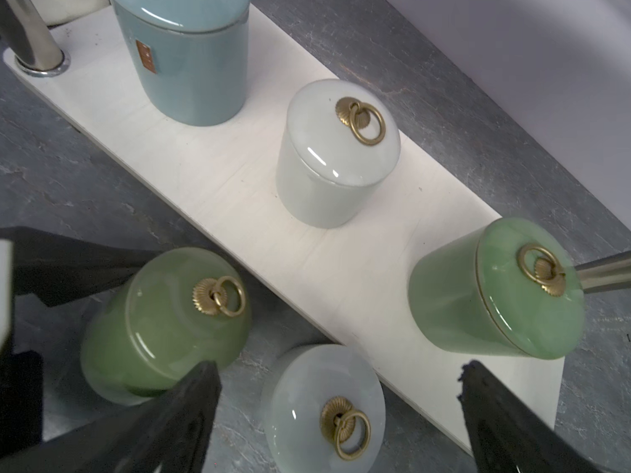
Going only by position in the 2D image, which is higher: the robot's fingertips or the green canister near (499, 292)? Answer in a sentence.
The green canister near (499, 292) is higher in the 2D image.

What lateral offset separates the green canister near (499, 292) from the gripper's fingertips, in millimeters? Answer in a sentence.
Relative to the jaws, the side-to-side position of the green canister near (499, 292) is 90 mm right.

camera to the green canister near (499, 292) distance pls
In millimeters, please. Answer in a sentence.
In this image, the depth of the green canister near (499, 292) is roughly 158 mm.

